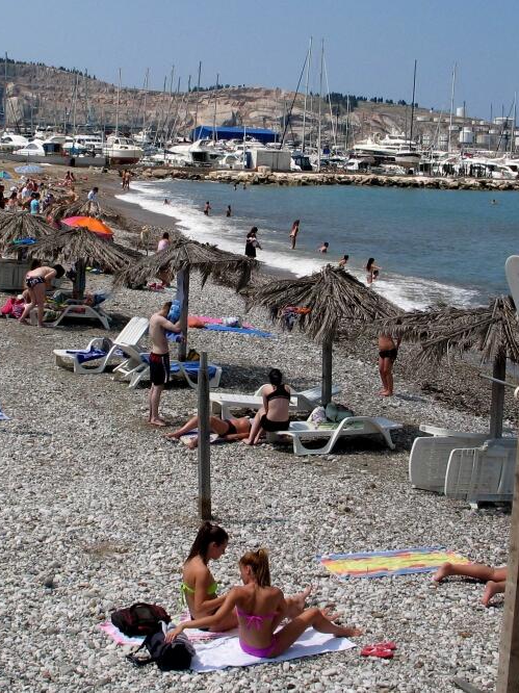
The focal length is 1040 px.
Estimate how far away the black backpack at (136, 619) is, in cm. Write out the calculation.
Edges: (116, 628), (165, 610)
Real span: about 29.9 cm
Apparent span = sqrt((165 - 116)^2 + (628 - 610)^2) = 52 px
Distance = focal length * real span / apparent span = 1040 * 29.9 / 52 = 598.0 cm
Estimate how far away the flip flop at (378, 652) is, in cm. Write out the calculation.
Edges: (360, 651), (395, 651)
Real span: about 20.2 cm
Apparent span = 395 - 360 = 35 px
Distance = focal length * real span / apparent span = 1040 * 20.2 / 35 = 600.2 cm
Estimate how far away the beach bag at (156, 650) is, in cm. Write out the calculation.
Edges: (127, 655), (191, 668)
Real span: about 35.3 cm
Apparent span = sqrt((191 - 127)^2 + (668 - 655)^2) = 65 px
Distance = focal length * real span / apparent span = 1040 * 35.3 / 65 = 564.8 cm
